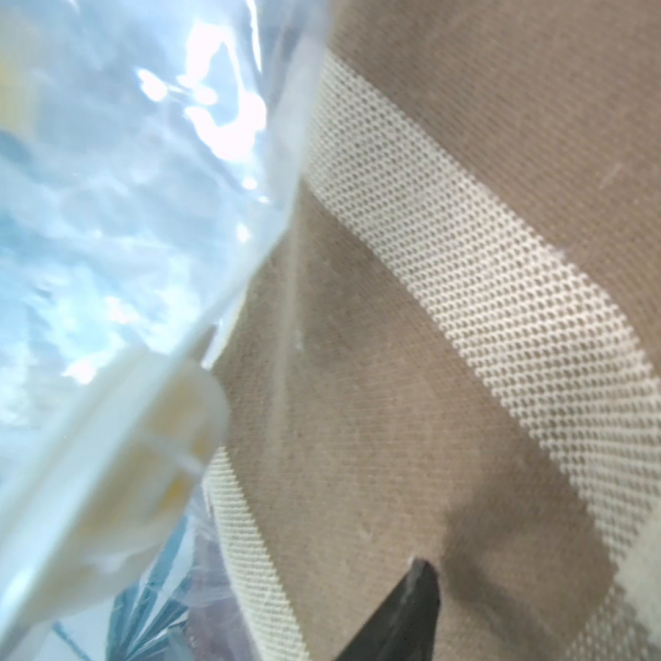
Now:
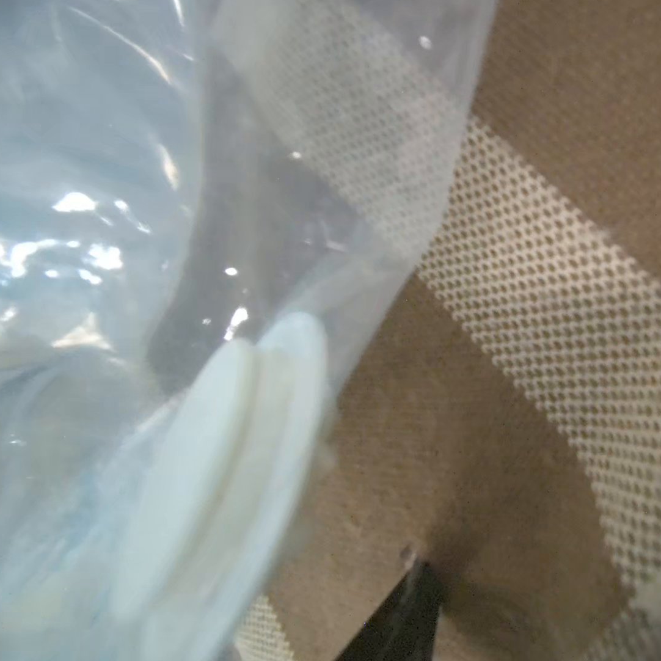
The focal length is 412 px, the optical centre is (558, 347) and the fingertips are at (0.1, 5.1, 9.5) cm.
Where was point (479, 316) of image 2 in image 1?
[466, 333]
